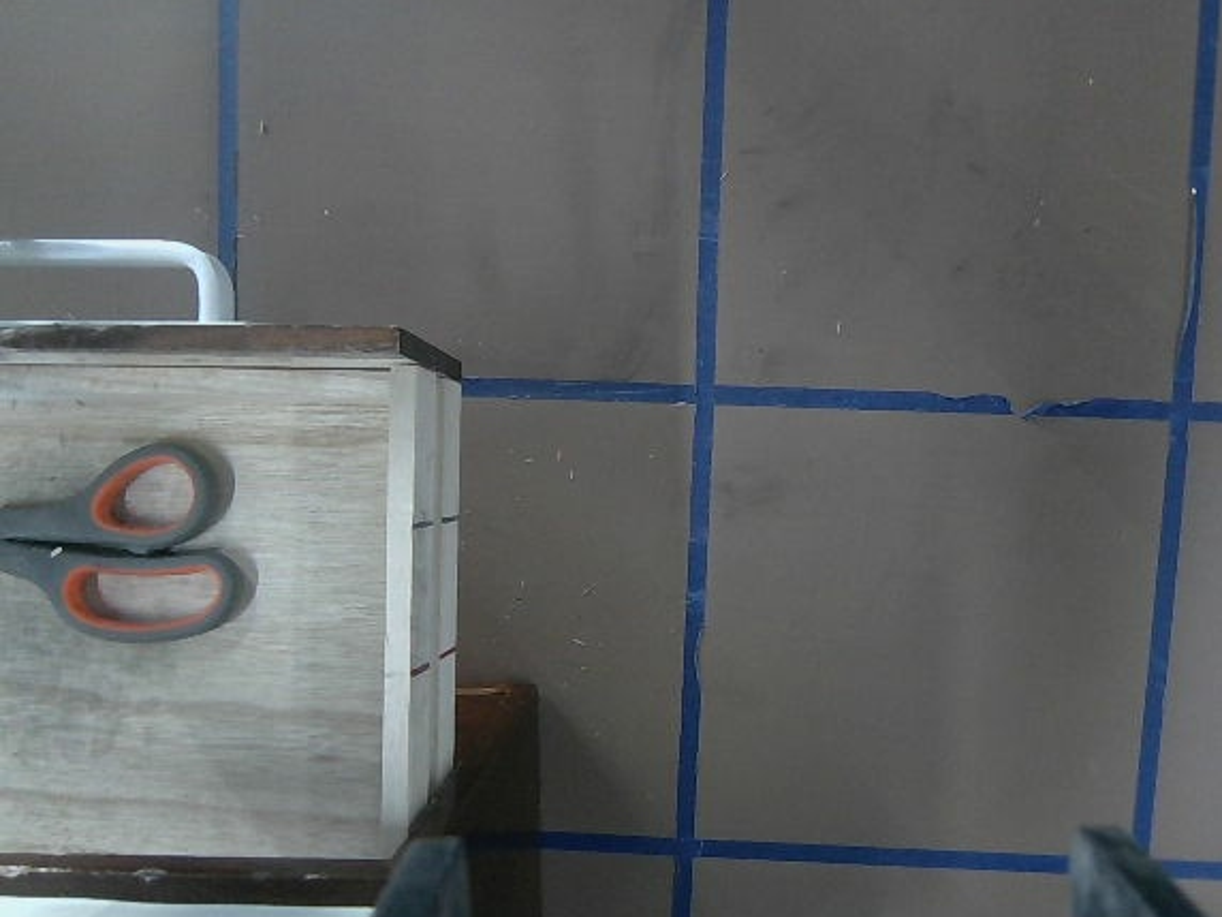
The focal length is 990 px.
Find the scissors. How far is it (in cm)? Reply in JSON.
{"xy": [82, 539], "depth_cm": 38.7}
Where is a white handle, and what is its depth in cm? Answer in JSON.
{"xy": [16, 251], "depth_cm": 37.2}
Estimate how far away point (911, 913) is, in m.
0.527
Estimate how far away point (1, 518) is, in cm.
38.9
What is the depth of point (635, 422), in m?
0.506
